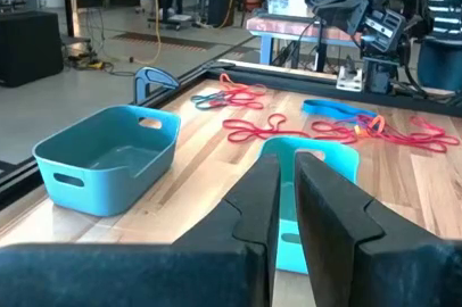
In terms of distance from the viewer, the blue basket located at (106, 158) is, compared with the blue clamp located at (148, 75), closer.
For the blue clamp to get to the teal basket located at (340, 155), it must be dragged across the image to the right.
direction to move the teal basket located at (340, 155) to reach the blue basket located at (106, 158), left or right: left
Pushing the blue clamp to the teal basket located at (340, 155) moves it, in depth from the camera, closer
